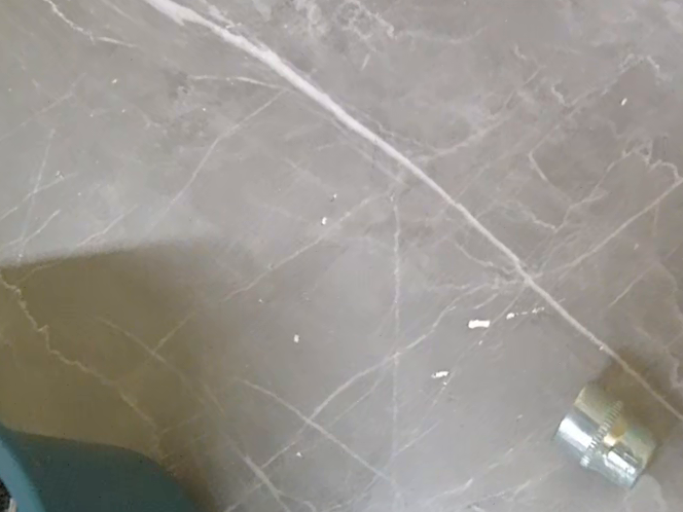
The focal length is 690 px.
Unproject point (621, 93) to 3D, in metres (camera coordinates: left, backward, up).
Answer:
(-0.080, -0.192, 0.044)

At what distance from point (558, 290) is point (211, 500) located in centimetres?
12.2

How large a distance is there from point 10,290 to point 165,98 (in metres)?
0.083

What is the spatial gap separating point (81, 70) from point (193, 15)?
1.86 inches

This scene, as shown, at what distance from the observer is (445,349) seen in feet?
0.649

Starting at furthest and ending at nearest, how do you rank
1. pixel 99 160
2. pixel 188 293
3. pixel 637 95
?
pixel 99 160 → pixel 188 293 → pixel 637 95

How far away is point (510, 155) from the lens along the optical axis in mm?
203

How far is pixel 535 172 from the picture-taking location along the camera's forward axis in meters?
0.198

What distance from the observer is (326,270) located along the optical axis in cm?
22.2

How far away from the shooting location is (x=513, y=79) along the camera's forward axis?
209mm

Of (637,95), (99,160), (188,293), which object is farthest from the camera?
(99,160)

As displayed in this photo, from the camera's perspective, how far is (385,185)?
220 mm

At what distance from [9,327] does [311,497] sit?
0.425ft

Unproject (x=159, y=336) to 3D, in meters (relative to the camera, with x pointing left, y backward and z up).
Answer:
(0.055, -0.245, -0.026)

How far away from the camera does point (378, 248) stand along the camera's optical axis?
0.708 ft

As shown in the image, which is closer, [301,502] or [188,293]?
[301,502]

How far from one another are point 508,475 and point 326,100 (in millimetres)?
125

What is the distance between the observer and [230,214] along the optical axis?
0.799ft

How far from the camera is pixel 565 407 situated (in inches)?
6.98

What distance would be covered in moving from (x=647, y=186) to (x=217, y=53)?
0.497 ft

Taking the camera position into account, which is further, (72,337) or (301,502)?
(72,337)

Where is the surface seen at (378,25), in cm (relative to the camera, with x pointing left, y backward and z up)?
(-1.4, -23.5, 6.7)
